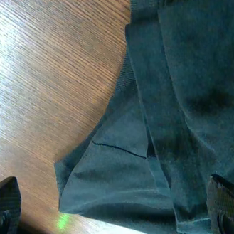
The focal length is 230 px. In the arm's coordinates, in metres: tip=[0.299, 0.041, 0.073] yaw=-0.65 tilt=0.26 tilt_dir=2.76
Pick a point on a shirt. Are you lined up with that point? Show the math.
Shirt: pixel (228, 70)
Going straight down, the gripper lands at: (141, 102)
Offset right in the picture ≈ 0.051 m
Offset up in the picture ≈ 0.026 m
Picture right, in the arm's axes = (cos(yaw), sin(yaw)) = (cos(-0.65), sin(-0.65)) = (0.796, -0.605)
Picture up, in the arm's axes = (-sin(yaw), cos(yaw)) = (0.605, 0.796)
Move = offset right · picture right + offset up · picture up = 0.051 · (0.796, -0.605) + 0.026 · (0.605, 0.796) = (0.056, -0.010) m
Target = tip + move = (0.299, 0.041) + (0.056, -0.010) = (0.355, 0.031) m
Length of the move = √(0.056² + (-0.010)²) = 0.057 m
Lined up (within 0.02 m)? 0.057 ≥ 0.02, so no
